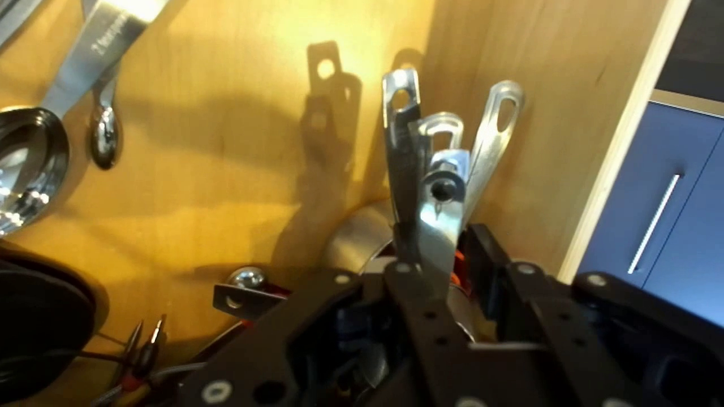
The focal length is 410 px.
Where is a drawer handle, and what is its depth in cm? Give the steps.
Position in the image: (677, 176)
Edges: (629, 273), (677, 174)
Apparent size = sqrt((677 - 629)**2 + (273 - 174)**2) = 110 px
True size ~ 31.9 cm
Depth = focal length * true size / apparent size = 410 * 31.9 / 110 = 118.9 cm
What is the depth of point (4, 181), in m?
0.143
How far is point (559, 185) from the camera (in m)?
0.179
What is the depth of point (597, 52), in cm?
16.2
